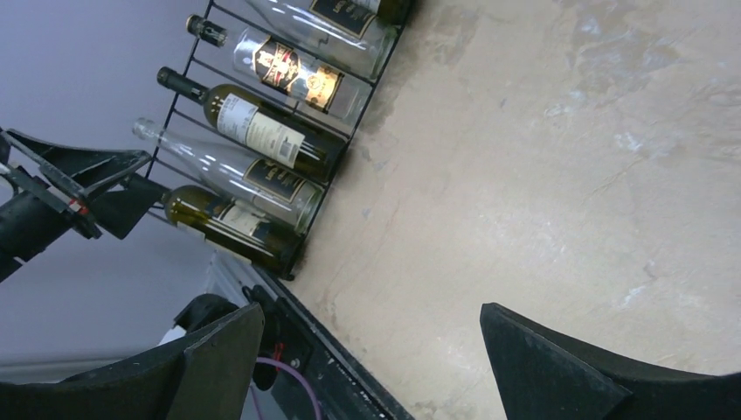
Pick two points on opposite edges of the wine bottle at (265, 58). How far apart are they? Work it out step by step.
True span ≈ 27.8 cm
Edge pixels: (188, 20), (362, 107)
Apparent span = √((362 - 188)² + (107 - 20)²) = 195 px
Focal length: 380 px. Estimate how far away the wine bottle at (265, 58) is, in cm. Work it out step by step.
Depth = focal length × true span / apparent span = 380 × 27.8 / 195 = 54.2 cm
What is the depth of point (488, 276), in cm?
40.5
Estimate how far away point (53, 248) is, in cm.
66.3
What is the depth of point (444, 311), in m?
0.43
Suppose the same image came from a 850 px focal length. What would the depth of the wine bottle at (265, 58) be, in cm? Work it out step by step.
Depth = focal length × true span / apparent span = 850 × 27.8 / 195 = 121.2 cm
